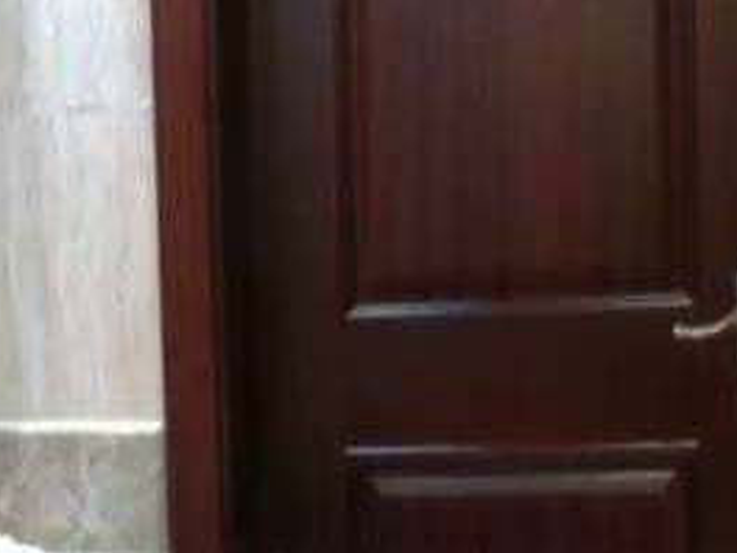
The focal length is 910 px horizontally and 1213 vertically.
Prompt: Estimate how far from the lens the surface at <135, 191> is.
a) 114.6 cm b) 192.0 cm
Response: a) 114.6 cm

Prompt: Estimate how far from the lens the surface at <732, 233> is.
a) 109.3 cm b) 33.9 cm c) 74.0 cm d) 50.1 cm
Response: a) 109.3 cm

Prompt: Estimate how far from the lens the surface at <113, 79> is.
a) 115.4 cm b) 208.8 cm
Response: a) 115.4 cm

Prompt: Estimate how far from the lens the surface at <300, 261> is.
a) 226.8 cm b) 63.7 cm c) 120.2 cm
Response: c) 120.2 cm

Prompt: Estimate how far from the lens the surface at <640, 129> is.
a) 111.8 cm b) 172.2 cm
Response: a) 111.8 cm

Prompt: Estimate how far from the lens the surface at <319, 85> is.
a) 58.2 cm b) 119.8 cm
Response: b) 119.8 cm

